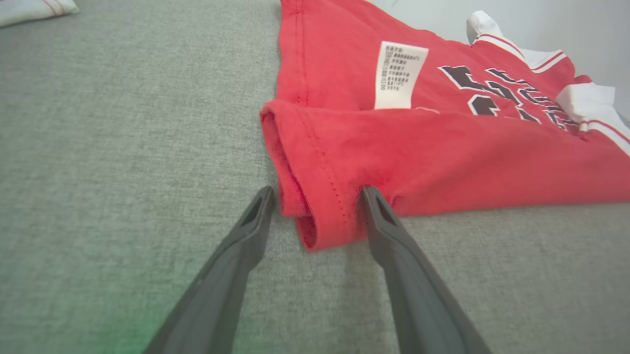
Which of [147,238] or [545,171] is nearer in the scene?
[147,238]

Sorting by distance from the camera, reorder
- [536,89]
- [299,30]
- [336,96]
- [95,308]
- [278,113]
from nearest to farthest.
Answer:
[95,308] → [278,113] → [336,96] → [299,30] → [536,89]

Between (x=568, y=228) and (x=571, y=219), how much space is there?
11 mm

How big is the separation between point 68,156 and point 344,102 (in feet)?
0.439

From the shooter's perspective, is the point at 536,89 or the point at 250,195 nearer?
the point at 250,195

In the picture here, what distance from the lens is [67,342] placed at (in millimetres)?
63

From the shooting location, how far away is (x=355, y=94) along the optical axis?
0.153 meters

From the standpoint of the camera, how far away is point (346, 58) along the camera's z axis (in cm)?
16.8

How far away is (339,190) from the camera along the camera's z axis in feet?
0.328

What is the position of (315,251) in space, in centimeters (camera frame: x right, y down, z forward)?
(0.0, 2.5, 9.4)

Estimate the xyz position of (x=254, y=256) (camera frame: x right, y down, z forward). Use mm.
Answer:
(-21, 23, 81)

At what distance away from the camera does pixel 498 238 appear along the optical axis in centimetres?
12.2

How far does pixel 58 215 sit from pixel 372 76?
0.183 m

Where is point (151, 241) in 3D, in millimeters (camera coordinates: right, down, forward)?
(-57, 19, 81)

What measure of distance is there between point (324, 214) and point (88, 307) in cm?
8.1

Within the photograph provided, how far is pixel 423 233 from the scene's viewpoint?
4.37 inches

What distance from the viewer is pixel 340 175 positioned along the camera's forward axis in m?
0.104

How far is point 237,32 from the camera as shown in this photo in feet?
0.534

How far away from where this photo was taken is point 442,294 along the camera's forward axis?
2.39 inches

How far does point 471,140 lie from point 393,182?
0.058m

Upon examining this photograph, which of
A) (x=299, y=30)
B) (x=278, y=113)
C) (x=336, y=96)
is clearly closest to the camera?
(x=278, y=113)

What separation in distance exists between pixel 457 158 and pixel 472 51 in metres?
0.234
